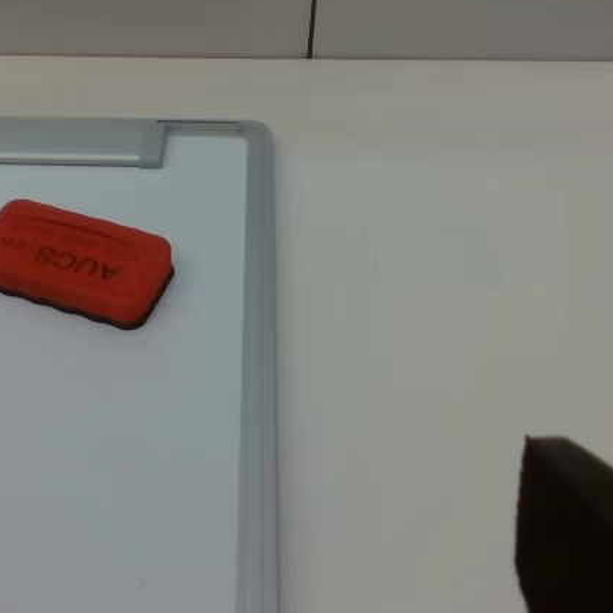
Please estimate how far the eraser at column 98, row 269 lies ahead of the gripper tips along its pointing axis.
32.3 cm
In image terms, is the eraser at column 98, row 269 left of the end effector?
yes
